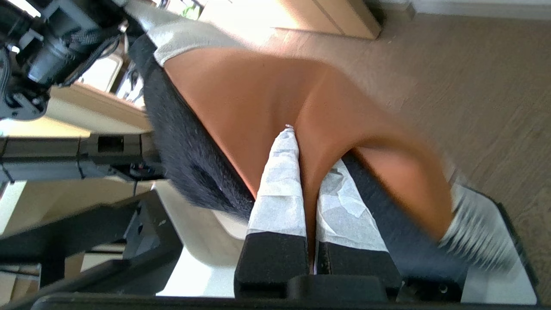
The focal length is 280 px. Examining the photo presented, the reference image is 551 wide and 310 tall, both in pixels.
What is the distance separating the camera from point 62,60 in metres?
0.34

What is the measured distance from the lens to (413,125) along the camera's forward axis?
799 millimetres

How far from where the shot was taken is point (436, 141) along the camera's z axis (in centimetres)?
74.5

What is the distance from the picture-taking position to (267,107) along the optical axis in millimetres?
161

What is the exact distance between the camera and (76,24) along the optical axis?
1.041 feet

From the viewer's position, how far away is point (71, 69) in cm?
34.5

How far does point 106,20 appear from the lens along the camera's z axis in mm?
325

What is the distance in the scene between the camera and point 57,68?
0.34 meters

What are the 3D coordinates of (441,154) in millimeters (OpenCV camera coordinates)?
(428, 0, 720)

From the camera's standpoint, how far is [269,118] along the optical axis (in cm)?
16.0
